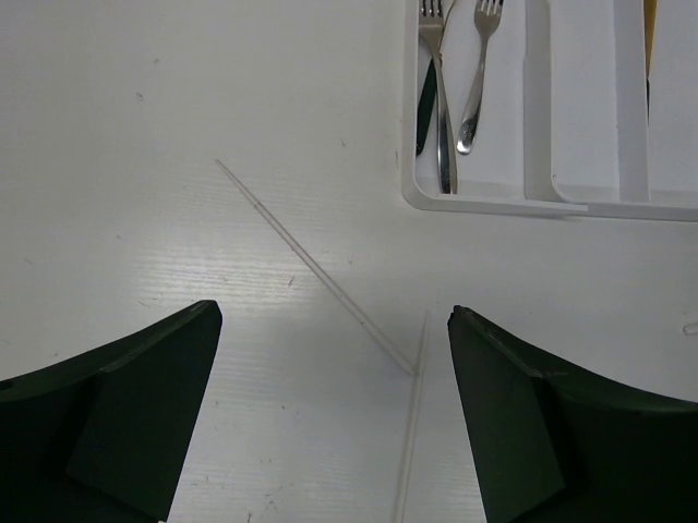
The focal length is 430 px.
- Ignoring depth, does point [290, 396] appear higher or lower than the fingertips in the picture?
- Lower.
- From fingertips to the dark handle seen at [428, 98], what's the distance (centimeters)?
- 26.2 centimeters.
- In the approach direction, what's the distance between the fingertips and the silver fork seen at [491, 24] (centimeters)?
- 30.9 centimeters.
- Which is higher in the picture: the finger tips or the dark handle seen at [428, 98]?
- The dark handle seen at [428, 98].
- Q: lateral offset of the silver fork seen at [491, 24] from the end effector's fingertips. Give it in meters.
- 0.125 meters right.
